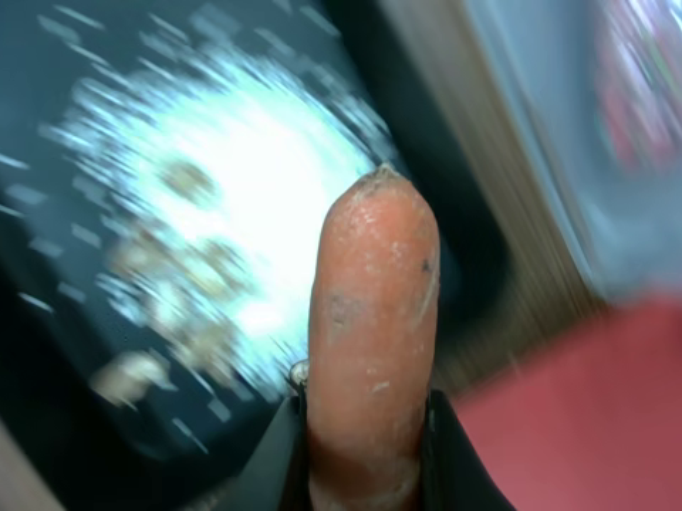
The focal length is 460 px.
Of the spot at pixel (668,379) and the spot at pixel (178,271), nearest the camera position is the spot at pixel (178,271).
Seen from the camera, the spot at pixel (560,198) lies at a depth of 8.7 inches.
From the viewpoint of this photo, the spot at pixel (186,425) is 8.1 inches away.
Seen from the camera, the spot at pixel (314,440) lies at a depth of 3.2 inches.
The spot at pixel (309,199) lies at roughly 8.0 inches from the camera.
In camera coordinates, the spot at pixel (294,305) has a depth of 8.0 inches.
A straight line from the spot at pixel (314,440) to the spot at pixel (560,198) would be 7.4 inches long.
